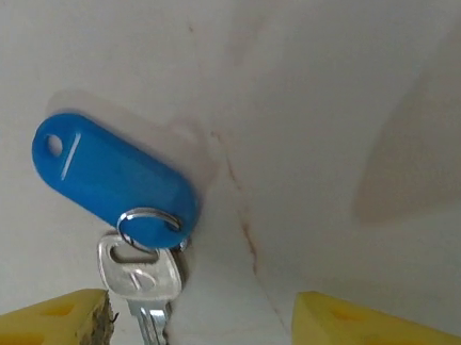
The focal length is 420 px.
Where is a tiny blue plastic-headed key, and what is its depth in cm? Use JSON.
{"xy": [99, 171], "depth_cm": 10.6}
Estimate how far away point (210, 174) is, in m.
0.10
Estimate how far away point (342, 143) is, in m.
0.09
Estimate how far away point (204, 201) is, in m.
0.11
